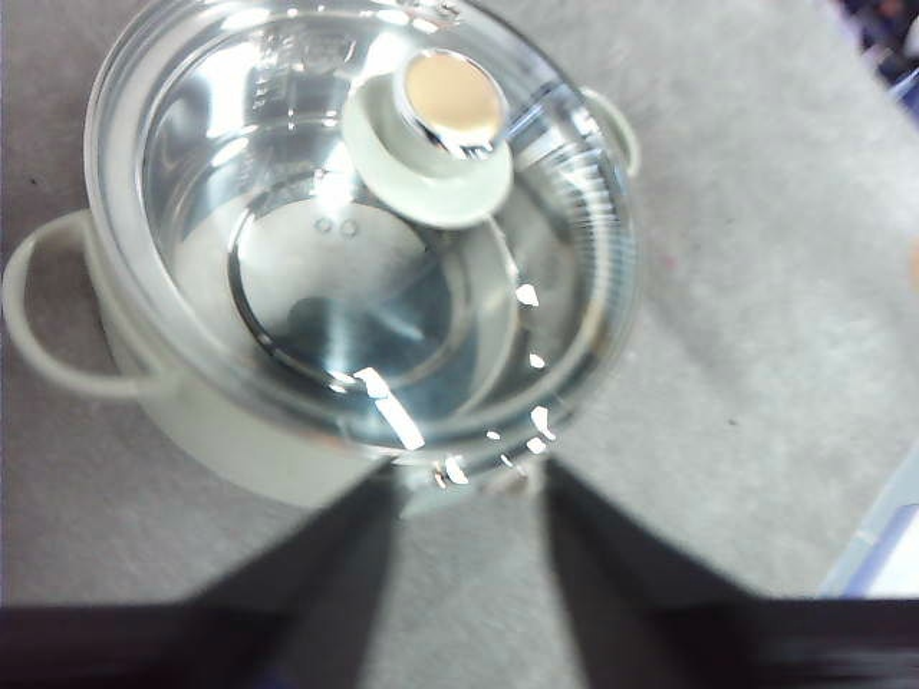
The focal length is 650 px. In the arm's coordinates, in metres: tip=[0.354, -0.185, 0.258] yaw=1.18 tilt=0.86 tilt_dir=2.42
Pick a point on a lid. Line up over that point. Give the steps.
Lid: pixel (361, 216)
Spot straight below the gripper: (308, 585)
Offset right in the image ≈ 0.005 m
Offset up in the image ≈ 0.210 m
Image right, in the arm's axes = (cos(yaw), sin(yaw)) = (cos(1.18), sin(1.18)) = (0.381, 0.925)
Image up, in the arm's axes = (-sin(yaw), cos(yaw)) = (-0.925, 0.381)
Move = offset right × image right + offset up × image up = 0.005 × (0.381, 0.925) + 0.210 × (-0.925, 0.381) = (-0.192, 0.085) m
New position = tip + move = (0.354, -0.185) + (-0.192, 0.085) = (0.162, -0.100) m
Length of the move = √((-0.192)² + 0.085²) = 0.210 m
Lined up before the move (within 0.02 m)? 0.210 ≥ 0.02, so no
